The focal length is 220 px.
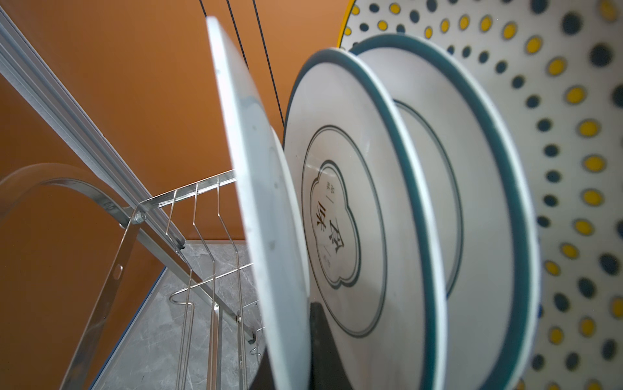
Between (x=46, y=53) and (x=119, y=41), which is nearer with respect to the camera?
(x=119, y=41)

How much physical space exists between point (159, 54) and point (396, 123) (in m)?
0.42

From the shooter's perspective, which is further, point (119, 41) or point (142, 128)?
point (142, 128)

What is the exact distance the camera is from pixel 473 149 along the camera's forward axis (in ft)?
0.24

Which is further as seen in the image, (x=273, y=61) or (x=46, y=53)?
(x=46, y=53)

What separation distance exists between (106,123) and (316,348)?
57.4 centimetres

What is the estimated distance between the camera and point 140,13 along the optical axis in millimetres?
313

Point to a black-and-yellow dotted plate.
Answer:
[573,135]

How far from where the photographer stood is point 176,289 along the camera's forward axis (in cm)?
53.2

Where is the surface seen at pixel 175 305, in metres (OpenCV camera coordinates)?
(-0.294, 0.250, 0.501)

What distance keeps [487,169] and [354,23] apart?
117 millimetres

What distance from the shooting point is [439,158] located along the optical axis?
8.6 cm

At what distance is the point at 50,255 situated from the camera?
39.8 centimetres

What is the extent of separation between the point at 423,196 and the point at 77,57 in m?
0.55

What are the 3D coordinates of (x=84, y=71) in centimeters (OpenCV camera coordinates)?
(-38.0, -19.1, 37.8)

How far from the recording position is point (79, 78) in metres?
0.39

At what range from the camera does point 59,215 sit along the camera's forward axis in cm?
41.3

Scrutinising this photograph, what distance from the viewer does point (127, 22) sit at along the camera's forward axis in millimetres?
323
